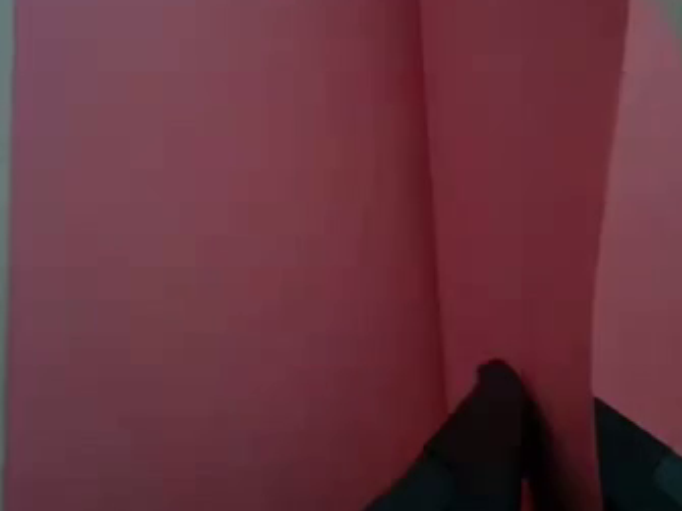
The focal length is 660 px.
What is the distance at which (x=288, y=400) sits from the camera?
124 mm

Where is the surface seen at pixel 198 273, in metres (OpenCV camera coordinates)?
(-0.026, 0.004, 0.130)

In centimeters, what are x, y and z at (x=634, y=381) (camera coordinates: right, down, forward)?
(7.8, 3.4, 16.5)

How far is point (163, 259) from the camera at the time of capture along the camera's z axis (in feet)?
0.423

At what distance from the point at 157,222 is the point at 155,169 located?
0.039 ft

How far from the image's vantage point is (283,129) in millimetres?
154

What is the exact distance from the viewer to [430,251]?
5.99 inches

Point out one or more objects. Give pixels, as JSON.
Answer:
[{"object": "raised ridge", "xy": [457, 153]}]

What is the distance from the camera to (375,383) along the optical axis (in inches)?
5.20

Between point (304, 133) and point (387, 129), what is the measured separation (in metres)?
0.022

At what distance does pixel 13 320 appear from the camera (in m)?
0.116

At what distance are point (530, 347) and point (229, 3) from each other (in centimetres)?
11.7

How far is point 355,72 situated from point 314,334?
0.074 metres

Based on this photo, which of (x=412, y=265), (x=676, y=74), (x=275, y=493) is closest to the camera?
(x=275, y=493)

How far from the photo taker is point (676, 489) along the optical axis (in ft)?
0.192

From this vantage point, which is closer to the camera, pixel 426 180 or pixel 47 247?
pixel 47 247

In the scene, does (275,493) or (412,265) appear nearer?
(275,493)

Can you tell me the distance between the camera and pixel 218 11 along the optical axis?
164 millimetres
